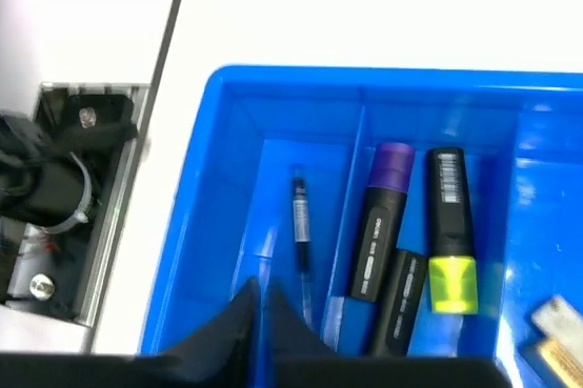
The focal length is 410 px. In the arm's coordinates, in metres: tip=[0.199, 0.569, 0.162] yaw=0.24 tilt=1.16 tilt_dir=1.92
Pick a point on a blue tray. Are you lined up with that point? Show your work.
Blue tray: pixel (536, 134)
Going straight down, the gripper lands at: (320, 316)
Error right in the picture ≈ 0.130 m
Error up in the picture ≈ 0.094 m
Picture right, in the arm's axes = (cos(yaw), sin(yaw)) = (cos(0.24), sin(0.24)) = (0.971, 0.238)
Picture up, in the arm's axes = (-sin(yaw), cos(yaw)) = (-0.238, 0.971)
Move = error right * picture right + error up * picture up = 0.130 * (0.971, 0.238) + 0.094 * (-0.238, 0.971) = (0.104, 0.122) m
New position = tip + move = (0.199, 0.569) + (0.104, 0.122) = (0.303, 0.691) m
Distance to move = sqrt(0.104^2 + 0.122^2) = 0.160 m
Lined up (within 0.02 m)? 0.160 >= 0.02, so no
